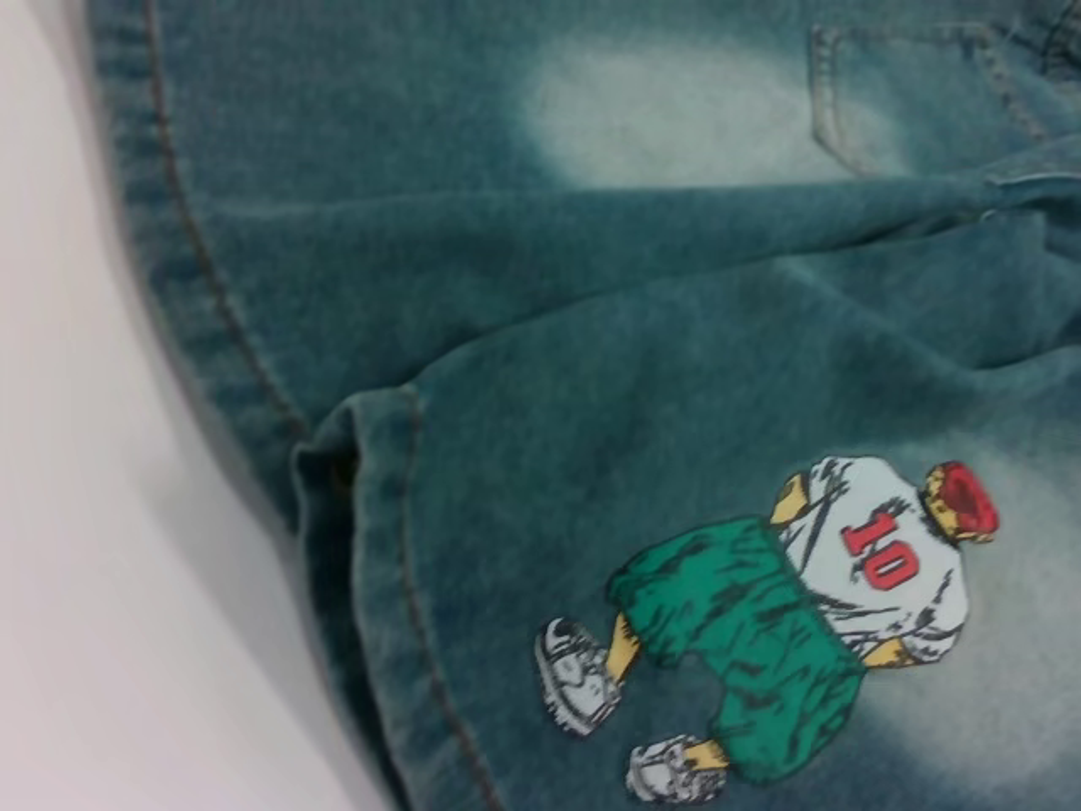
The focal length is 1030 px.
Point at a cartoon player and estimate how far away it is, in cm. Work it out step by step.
Location: (796, 627)
Endpoints: (709, 526), (850, 707)
Span in the image = √((850 - 709)² + (707 - 526)²) = 229 px
Real span ≈ 5.5 cm
Distance = focal length × real span / span in the image = 1030 × 5.5 / 229 = 24.7 cm
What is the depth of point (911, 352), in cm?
27.6
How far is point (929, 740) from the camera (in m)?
0.256
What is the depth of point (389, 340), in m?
0.247
